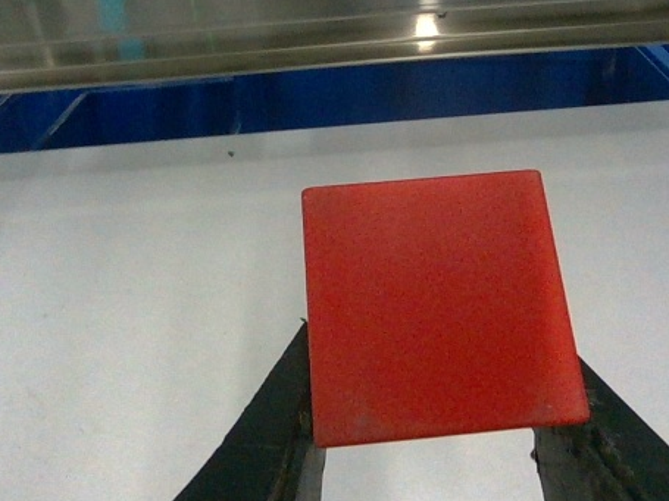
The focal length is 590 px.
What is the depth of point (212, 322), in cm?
35.8
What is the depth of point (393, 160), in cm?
45.3
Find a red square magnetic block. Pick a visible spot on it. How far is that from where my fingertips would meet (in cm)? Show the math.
Where the fingertips would meet: pixel (431, 348), depth ≈ 10.1 cm
Red square magnetic block: pixel (441, 335), depth ≈ 7.4 cm
Forward = object depth − fingertip depth = 7.4 − 10.1 = -2.7 cm
Right of the fingertips ≈ -0.1 cm
Down from the fingertips ≈ -0.8 cm
Distance = √(forward² + right² + down²) = √((-2.7)² + (-0.1)² + (-0.8)²) = 2.8 cm
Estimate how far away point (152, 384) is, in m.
0.332
